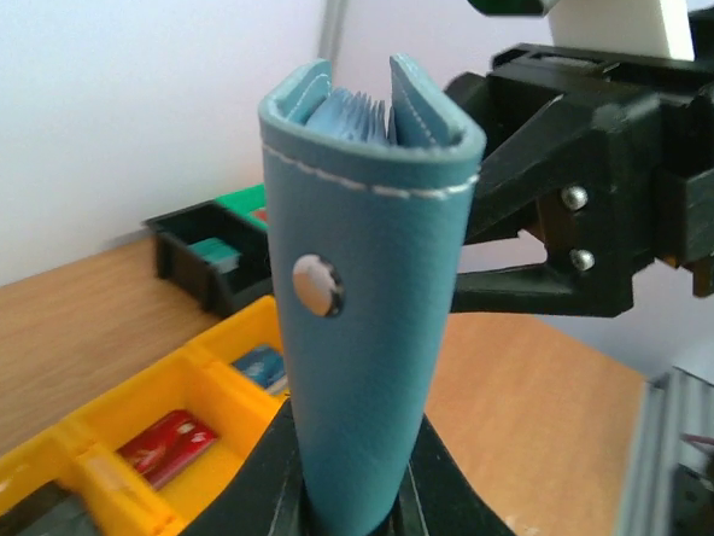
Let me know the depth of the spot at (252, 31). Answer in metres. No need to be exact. 0.70 metres.
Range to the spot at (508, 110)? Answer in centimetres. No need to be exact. 16 centimetres.
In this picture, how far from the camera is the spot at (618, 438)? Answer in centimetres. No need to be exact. 58 centimetres.
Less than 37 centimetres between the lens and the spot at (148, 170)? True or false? False.
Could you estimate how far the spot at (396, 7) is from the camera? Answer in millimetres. 753 millimetres.
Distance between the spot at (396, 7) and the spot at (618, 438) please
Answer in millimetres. 700 millimetres.
